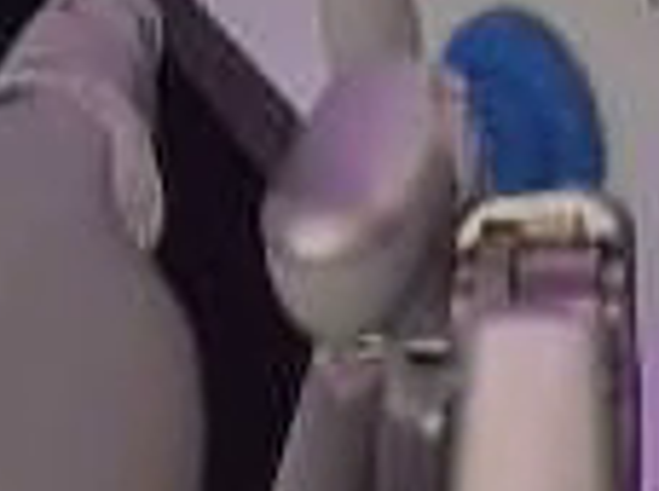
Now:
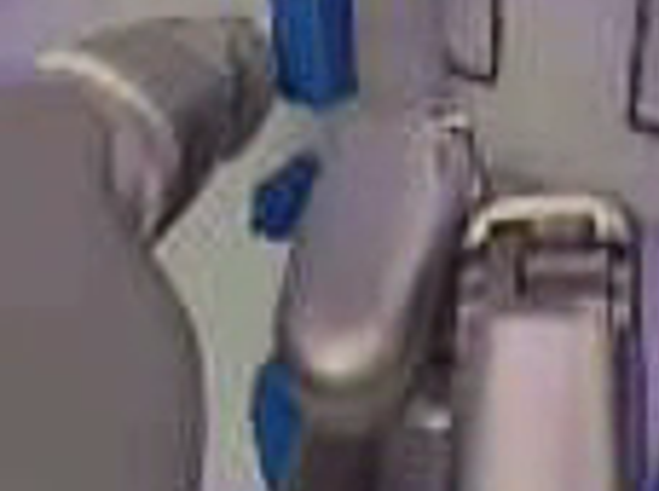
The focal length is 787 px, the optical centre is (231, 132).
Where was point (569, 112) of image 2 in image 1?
out of view
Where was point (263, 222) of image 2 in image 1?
out of view
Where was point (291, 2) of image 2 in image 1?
out of view
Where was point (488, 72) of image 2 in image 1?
out of view
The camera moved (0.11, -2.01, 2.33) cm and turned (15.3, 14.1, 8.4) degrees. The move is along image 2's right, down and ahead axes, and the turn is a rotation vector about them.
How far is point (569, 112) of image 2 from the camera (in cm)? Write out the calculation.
Same point in image 1: out of view, so can't triangulate
Depth ≈ 13.2 cm
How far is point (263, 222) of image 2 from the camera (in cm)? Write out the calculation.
Same point in image 1: out of view, so can't triangulate
Depth ≈ 18.0 cm
